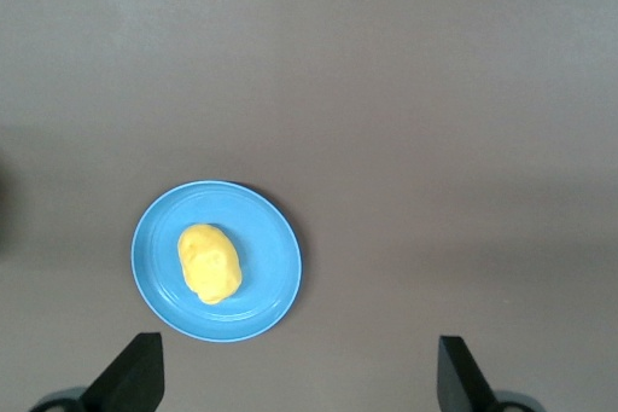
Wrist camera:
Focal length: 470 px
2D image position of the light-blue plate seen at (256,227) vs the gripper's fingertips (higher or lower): higher
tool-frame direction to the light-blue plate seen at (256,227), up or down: down
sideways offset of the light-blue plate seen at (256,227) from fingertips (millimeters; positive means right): -78
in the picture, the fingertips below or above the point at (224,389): above
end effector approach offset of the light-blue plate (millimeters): 374
